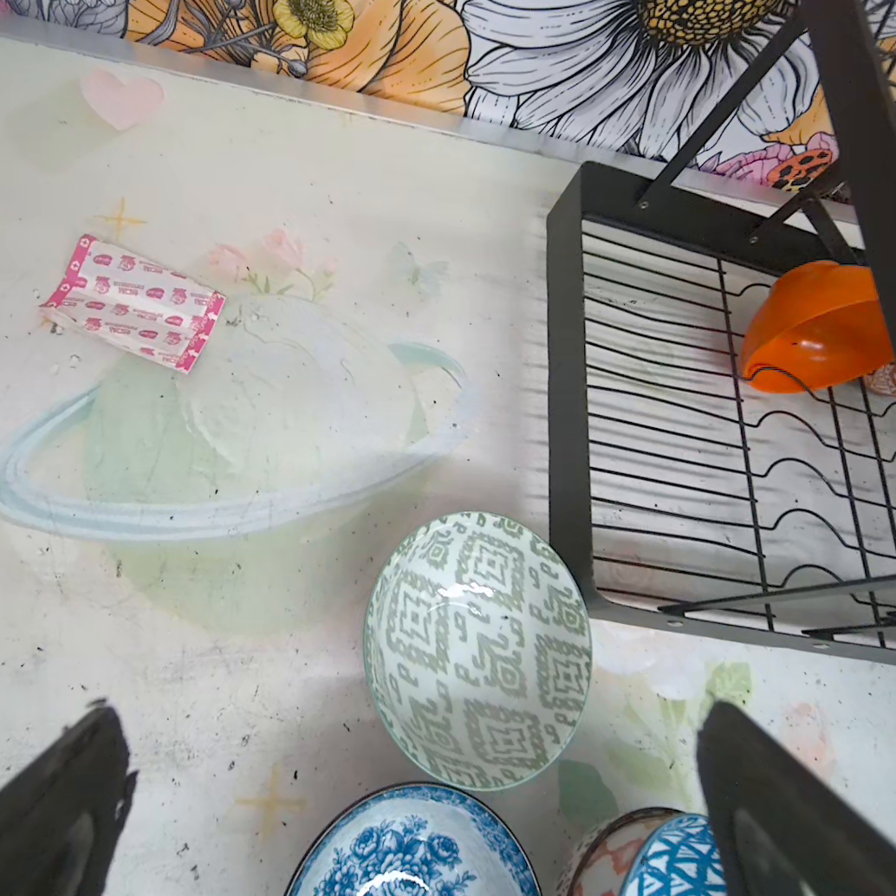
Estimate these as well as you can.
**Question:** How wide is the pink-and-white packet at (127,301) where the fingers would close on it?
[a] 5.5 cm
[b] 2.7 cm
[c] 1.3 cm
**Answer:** a

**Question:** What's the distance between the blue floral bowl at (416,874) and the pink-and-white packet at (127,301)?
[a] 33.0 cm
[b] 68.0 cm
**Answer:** a

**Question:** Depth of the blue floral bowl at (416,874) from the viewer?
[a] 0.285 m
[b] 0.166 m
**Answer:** a

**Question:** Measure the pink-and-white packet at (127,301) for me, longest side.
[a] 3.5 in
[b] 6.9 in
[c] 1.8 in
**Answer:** a

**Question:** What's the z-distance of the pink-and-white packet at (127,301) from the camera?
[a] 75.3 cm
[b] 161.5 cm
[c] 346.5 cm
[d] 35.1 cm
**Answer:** d

